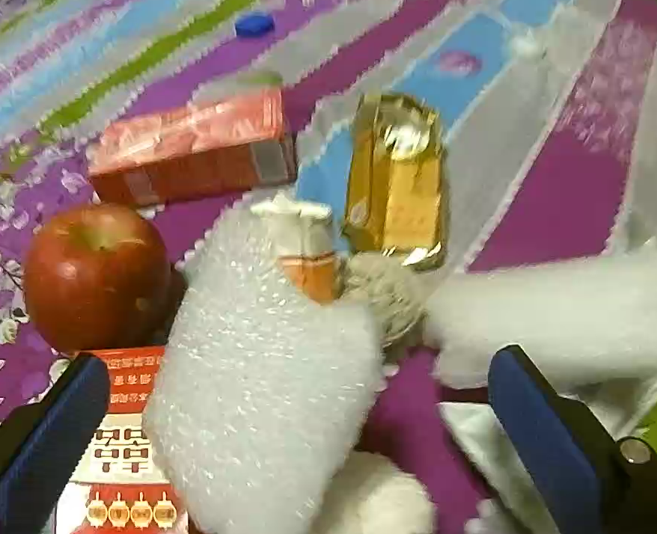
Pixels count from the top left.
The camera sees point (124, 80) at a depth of 35.4 centimetres.
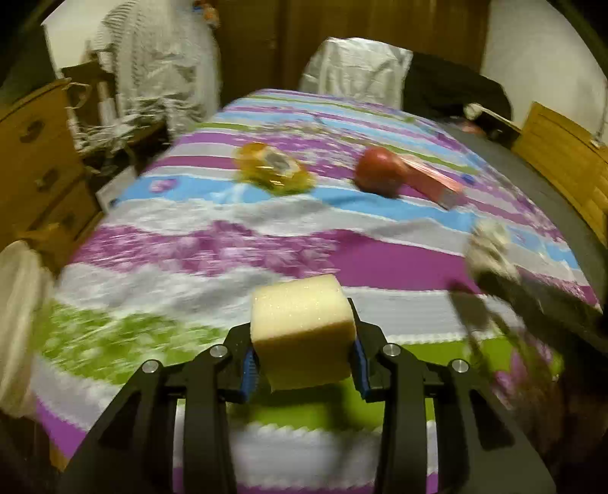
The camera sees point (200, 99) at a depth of 122.7 centimetres.
